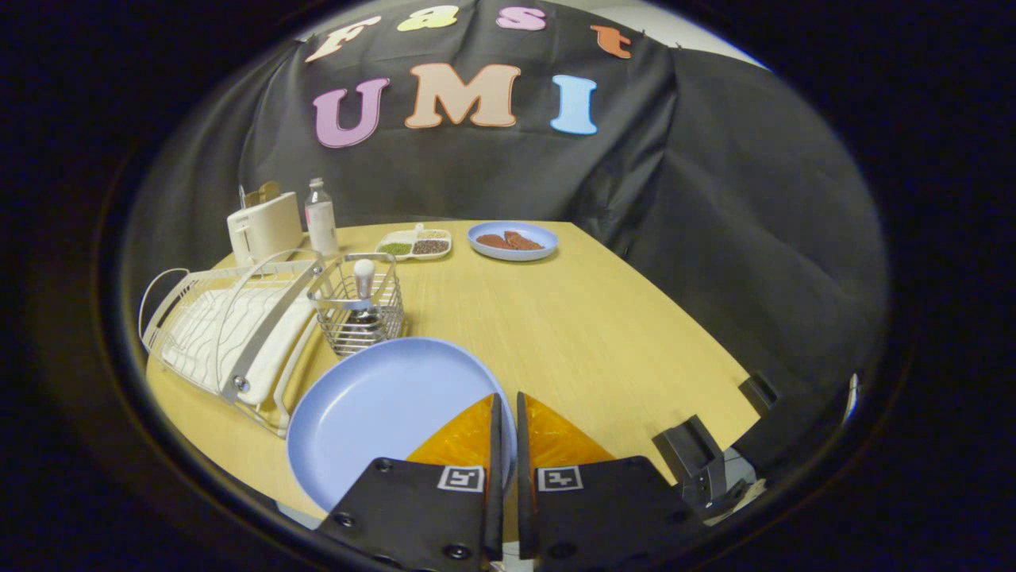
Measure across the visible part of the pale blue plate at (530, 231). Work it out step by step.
Real size ≈ 20.0 cm
Opposite edges: (466, 236), (556, 246)
Apparent size = √((556 − 466)² + (246 − 236)²) = 91 px
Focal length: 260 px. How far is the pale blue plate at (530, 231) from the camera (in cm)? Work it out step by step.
Distance from the camera = focal length × real size / apparent size = 260 × 20.0 / 91 = 57.1 cm
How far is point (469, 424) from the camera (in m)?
0.10
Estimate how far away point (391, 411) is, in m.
0.16
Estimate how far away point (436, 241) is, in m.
0.53
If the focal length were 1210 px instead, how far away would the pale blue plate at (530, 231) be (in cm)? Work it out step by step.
Distance from the camera = focal length × real size / apparent size = 1210 × 20.0 / 91 = 265.9 cm
